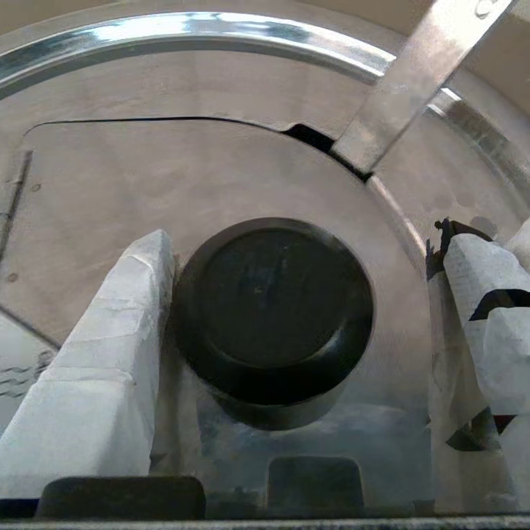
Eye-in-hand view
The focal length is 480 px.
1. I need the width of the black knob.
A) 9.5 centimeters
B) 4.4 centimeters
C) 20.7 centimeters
B)
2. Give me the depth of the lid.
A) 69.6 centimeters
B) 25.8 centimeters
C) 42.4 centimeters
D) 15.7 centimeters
D)
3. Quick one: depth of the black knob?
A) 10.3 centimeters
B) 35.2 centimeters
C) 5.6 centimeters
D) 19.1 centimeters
A)
